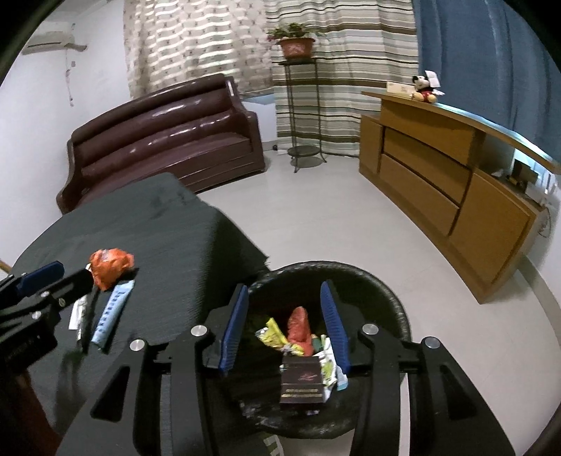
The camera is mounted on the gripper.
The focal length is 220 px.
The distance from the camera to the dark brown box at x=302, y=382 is 0.2 meters.
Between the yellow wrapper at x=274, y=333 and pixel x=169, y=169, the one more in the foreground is the yellow wrapper at x=274, y=333.
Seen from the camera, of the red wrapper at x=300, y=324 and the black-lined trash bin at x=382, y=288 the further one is the red wrapper.
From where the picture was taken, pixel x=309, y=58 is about 1.2 meters away.
